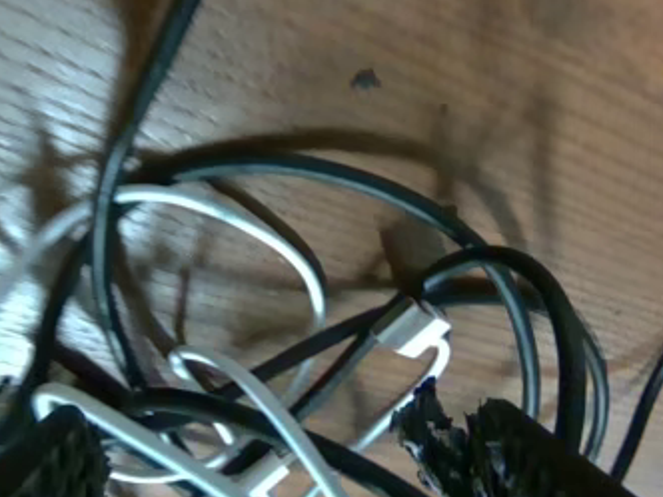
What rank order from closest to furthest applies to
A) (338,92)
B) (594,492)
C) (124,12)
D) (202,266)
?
(594,492), (124,12), (338,92), (202,266)

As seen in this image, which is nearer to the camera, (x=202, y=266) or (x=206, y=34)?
(x=206, y=34)

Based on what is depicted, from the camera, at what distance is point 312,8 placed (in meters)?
0.12

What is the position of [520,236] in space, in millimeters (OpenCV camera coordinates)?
(48, -3, 170)

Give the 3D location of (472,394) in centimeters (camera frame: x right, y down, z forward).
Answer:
(4.4, 4.6, 21.2)

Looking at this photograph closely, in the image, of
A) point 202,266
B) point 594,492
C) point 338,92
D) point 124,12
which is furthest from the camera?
point 202,266

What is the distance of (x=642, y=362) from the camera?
223mm

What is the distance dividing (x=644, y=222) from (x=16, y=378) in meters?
0.17

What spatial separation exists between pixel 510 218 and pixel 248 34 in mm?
83

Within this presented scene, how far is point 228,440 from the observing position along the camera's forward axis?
7.32 inches

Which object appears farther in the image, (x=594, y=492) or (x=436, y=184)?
(x=436, y=184)

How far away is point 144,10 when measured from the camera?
110 mm

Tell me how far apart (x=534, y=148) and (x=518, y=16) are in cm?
3.4

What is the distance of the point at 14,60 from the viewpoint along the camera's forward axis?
11.0 centimetres

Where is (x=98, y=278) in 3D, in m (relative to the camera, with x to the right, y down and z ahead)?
(-0.051, 0.007, 0.139)

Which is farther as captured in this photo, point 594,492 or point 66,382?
point 66,382

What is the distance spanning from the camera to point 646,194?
0.563 ft

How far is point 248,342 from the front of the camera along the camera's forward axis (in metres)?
0.17

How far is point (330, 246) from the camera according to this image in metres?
0.16

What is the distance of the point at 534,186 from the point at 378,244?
0.04 meters

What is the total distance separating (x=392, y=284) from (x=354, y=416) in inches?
2.16

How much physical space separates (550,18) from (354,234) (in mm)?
63

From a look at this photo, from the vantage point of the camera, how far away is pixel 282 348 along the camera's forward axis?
0.18 meters
